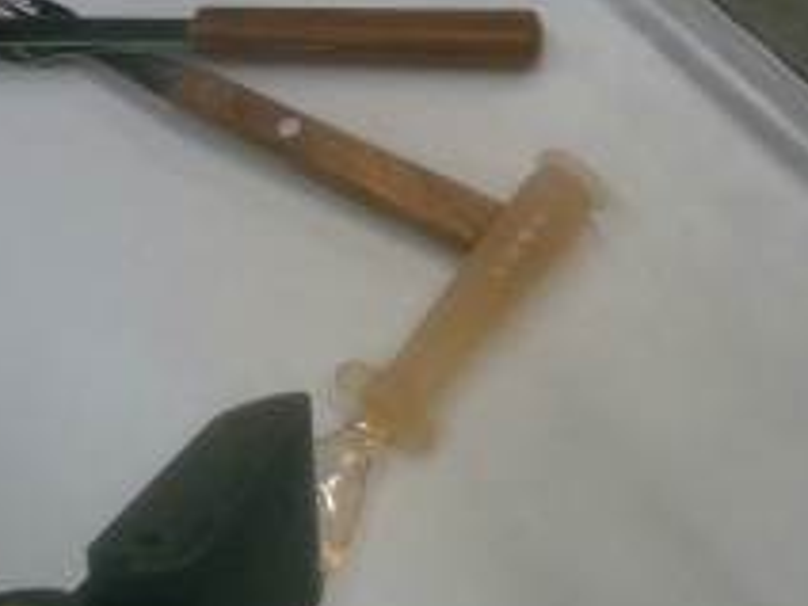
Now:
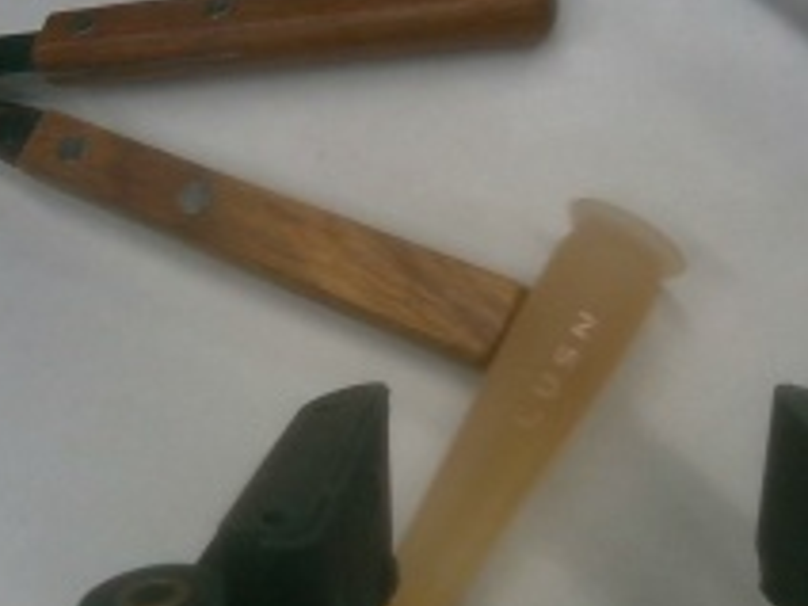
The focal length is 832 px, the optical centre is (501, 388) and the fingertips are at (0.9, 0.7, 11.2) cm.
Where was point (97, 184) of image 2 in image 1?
[223, 113]
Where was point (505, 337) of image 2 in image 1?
[484, 232]
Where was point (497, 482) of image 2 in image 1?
[472, 310]
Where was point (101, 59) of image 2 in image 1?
[235, 37]
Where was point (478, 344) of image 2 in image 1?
[469, 233]
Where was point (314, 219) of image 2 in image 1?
[369, 150]
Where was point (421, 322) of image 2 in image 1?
[434, 216]
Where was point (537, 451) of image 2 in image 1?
[500, 295]
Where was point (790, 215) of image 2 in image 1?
[678, 187]
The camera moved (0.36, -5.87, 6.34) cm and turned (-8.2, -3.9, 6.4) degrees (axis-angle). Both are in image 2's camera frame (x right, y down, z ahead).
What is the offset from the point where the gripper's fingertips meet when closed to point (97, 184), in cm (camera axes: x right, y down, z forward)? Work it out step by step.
Match in image 1: (223, 113)
Lens distortion: small
Corrected for the turn = (223, 113) rotated by (8.2, 3.9, -6.4) degrees = (234, 13)
Parallax in y = 13 - 184 = -171 px
Pixels from centre = 13 - 388 = -375 px
Depth = (focal length * move down - pixels from centre * move ahead) / parallax = (832 * (-5.87) - (-375) * 6.34) / (-171) = (-4883.84 - (-2377.5)) / (-171) = -2506.34 / (-171) = 14.7 cm
Right of the camera = (x - centre x) * depth / focal length = (97 - 501) * 14.7 / 832 = -7.1 cm
Down from the camera = (y - centre y) * depth / focal length = (184 - 388) * 14.7 / 832 = -3.6 cm
Offset = (right, down, depth) - fingertips = (-7.1, -3.6, 14.7) - (0.9, 0.7, 11.2) = (-8.0, -4.3, 3.5) cm
Between the fingers? no
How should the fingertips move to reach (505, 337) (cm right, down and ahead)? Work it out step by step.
Match in image 1: (484, 232)
Lens distortion: small
Corrected for the turn = (484, 232) rotated by (8.2, 3.9, -6.4) degrees = (516, 104)
Parallax in y = 104 - 337 = -233 px
Pixels from centre = 104 - 388 = -284 px
Depth = (focal length * move down - pixels from centre * move ahead) / parallax = (832 * (-5.87) - (-284) * 6.34) / (-233) = (-4883.84 - (-1800.56)) / (-233) = -3083.28 / (-233) = 13.2 cm
Right of the camera = (x - centre x) * depth / focal length = (505 - 501) * 13.2 / 832 = 0.1 cm
Down from the camera = (y - centre y) * depth / focal length = (337 - 388) * 13.2 / 832 = -0.8 cm
Offset = (right, down, depth) - fingertips = (0.1, -0.8, 13.2) - (0.9, 0.7, 11.2) = (-0.8, -1.5, 2.0) cm
Between the fingers? no
